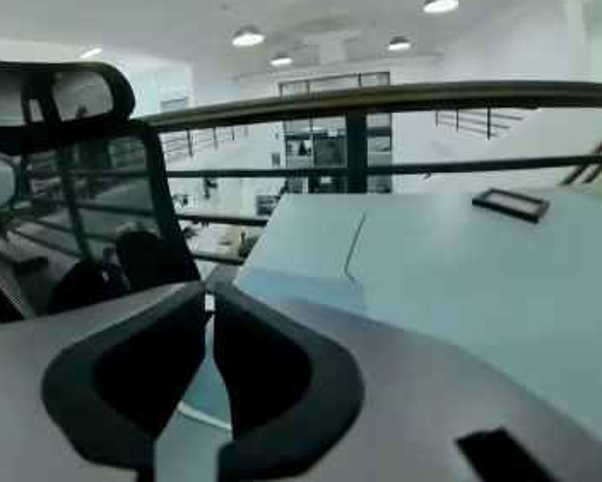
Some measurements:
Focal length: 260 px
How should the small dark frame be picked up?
Grip it gently by one of its outer edges and lift it straight up, away from the railing.

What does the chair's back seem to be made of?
It seems to be black mesh stretched over a dark frame, probably plastic.

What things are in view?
Mesh chair, railing, pale table, small dark frame, ceiling lamps, gripper

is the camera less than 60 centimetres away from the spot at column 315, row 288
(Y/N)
Y

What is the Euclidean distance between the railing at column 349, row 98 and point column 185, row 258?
approx. 60.5 centimetres

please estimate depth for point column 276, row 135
approx. 627.8 centimetres

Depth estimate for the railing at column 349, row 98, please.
approx. 64.6 centimetres

